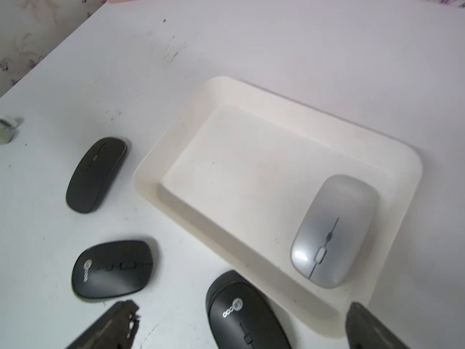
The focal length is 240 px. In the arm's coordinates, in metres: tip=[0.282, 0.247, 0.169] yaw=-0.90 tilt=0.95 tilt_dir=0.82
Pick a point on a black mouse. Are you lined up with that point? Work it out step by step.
Black mouse: at (252, 342)
Where the gripper would land if it went straight down: (263, 312)
Offset right in the picture: about -0.010 m
Offset up in the picture: about -0.023 m
Picture right, in the arm's axes = (cos(yaw), sin(yaw)) = (cos(-0.90), sin(-0.90)) = (0.622, -0.783)
Picture up, in the arm's axes = (-sin(yaw), cos(yaw)) = (0.783, 0.622)
Move = offset right * picture right + offset up * picture up = -0.010 * (0.622, -0.783) + (-0.023) * (0.783, 0.622) = (-0.024, -0.006) m
Goal = tip + move = (0.282, 0.247) + (-0.024, -0.006) = (0.258, 0.241) m
Distance to move = sqrt((-0.024)^2 + (-0.006)^2) = 0.025 m
Lined up (within 0.02 m)? 0.025 >= 0.02, so no
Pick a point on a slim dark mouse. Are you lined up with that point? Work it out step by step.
Slim dark mouse: at (98, 167)
Where the gripper would land if it went straight down: (263, 312)
Offset right in the picture: about -0.222 m
Offset up in the picture: about 0.166 m
Picture right, in the arm's axes = (cos(yaw), sin(yaw)) = (cos(-0.90), sin(-0.90)) = (0.622, -0.783)
Picture up, in the arm's axes = (-sin(yaw), cos(yaw)) = (0.783, 0.622)
Move = offset right * picture right + offset up * picture up = -0.222 * (0.622, -0.783) + 0.166 * (0.783, 0.622) = (-0.008, 0.277) m
Goal = tip + move = (0.282, 0.247) + (-0.008, 0.277) = (0.274, 0.524) m
Distance to move = sqrt((-0.008)^2 + 0.277^2) = 0.277 m
Lined up (within 0.02 m)? 0.277 >= 0.02, so no
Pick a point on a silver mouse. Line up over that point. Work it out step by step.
Silver mouse: at (337, 220)
Where the gripper would land if it went straight down: (263, 312)
Offset right in the picture: about 0.079 m
Offset up in the picture: about 0.077 m
Picture right, in the arm's axes = (cos(yaw), sin(yaw)) = (cos(-0.90), sin(-0.90)) = (0.622, -0.783)
Picture up, in the arm's axes = (-sin(yaw), cos(yaw)) = (0.783, 0.622)
Move = offset right * picture right + offset up * picture up = 0.079 * (0.622, -0.783) + 0.077 * (0.783, 0.622) = (0.109, -0.014) m
Goal = tip + move = (0.282, 0.247) + (0.109, -0.014) = (0.391, 0.233) m
Distance to move = sqrt(0.109^2 + (-0.014)^2) = 0.110 m
Lined up already (within 0.02 m)? 0.110 >= 0.02, so no
